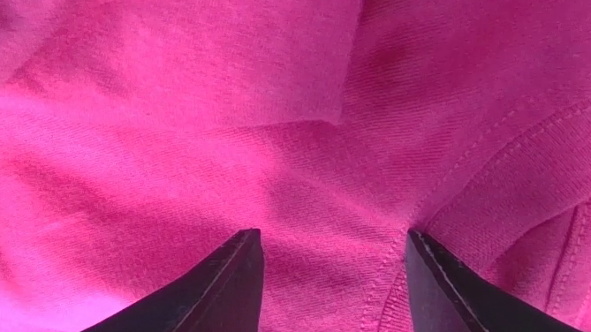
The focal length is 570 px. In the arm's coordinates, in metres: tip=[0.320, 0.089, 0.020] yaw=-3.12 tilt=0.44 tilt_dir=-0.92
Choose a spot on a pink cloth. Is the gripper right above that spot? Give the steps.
Pink cloth: at (130, 54)
Going straight down, the gripper lands at: (339, 239)
Gap right in the picture: about -0.048 m
Gap up in the picture: about 0.049 m
Picture right, in the arm's axes = (cos(yaw), sin(yaw)) = (cos(-3.12), sin(-3.12)) = (-1.000, -0.022)
Picture up, in the arm's axes = (-sin(yaw), cos(yaw)) = (0.022, -1.000)
Move = gap right * picture right + gap up * picture up = -0.048 * (-1.000, -0.022) + 0.049 * (0.022, -1.000) = (0.049, -0.048) m
Goal = tip + move = (0.320, 0.089) + (0.049, -0.048) = (0.369, 0.041) m
Length of the move = sqrt(0.049^2 + (-0.048)^2) = 0.069 m
Lined up (within 0.02 m)? 0.069 >= 0.02, so no
